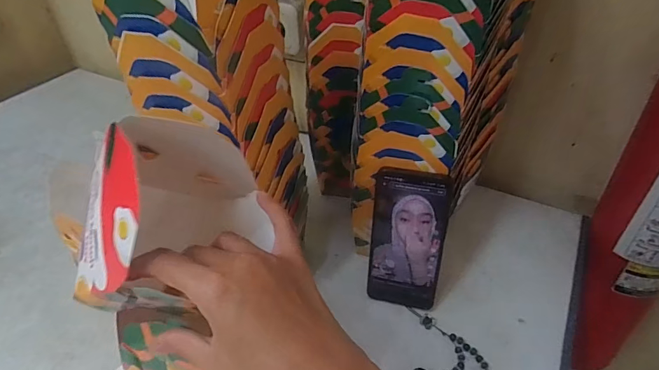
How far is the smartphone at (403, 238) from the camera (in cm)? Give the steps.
Opposite edges: (414, 170), (403, 305)
True span parallel to the image plane ≈ 14.8 cm
Apparent span = √((414 − 403)² + (305 − 170)²) = 135 px
Focal length ≈ 440 px
Distance from the camera = focal length × true span / apparent span = 440 × 14.8 / 135 = 48.2 cm
